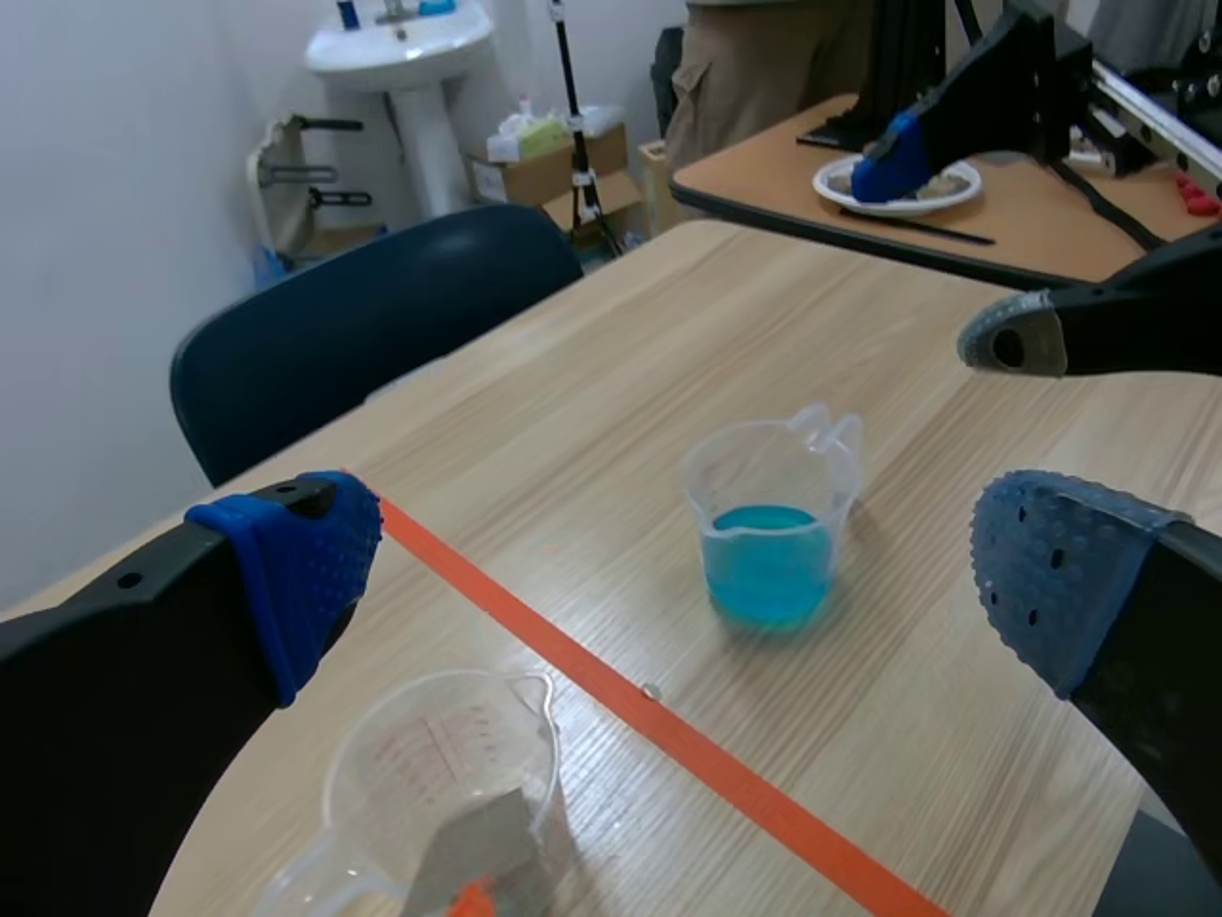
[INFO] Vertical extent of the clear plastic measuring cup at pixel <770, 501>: 3.4 in
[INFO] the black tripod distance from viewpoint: 86.1 in
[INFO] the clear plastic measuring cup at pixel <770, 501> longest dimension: 4.8 in
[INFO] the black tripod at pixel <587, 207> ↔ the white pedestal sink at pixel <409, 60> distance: 26.5 in
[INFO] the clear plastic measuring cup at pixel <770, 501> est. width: 3.0 in
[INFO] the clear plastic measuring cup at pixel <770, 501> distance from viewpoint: 18.6 in
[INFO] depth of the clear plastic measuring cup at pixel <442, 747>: 13.8 in
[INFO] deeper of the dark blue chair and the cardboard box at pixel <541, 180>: the cardboard box
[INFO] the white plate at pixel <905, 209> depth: 31.4 in
